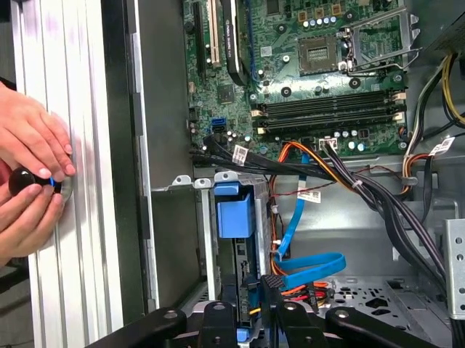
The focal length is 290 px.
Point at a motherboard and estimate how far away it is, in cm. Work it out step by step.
Location: (309, 72)
Edge pixels: (187, 79), (406, 79)
Span in pixels = 406 − 187 = 219 px
True span ≈ 25.1 cm
Distance from the camera = focal length × true span ÷ span in pixels = 290 × 25.1 ÷ 219 = 33.2 cm
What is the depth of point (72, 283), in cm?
43.2
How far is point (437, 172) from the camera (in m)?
0.249
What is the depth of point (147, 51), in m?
0.257
